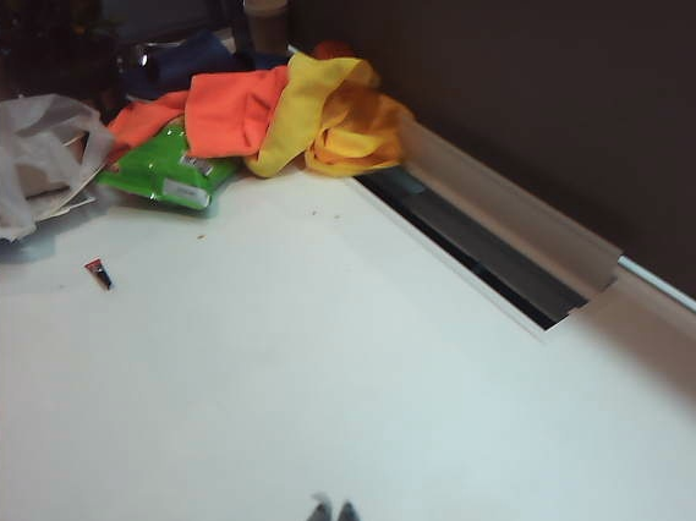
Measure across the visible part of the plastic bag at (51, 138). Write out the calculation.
Real size: about 13.9 cm
Edge pixels: (51, 94), (51, 215)
Size in pixels = 215 - 94 = 121 px
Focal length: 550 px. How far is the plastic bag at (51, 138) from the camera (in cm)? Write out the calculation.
Distance from the camera = focal length * real size / size in pixels = 550 * 13.9 / 121 = 63.2 cm
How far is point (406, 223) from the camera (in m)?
0.691
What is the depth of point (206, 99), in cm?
73.4
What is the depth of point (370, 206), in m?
0.716
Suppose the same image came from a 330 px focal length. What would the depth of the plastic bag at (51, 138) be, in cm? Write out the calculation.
Distance from the camera = focal length * real size / size in pixels = 330 * 13.9 / 121 = 37.9 cm
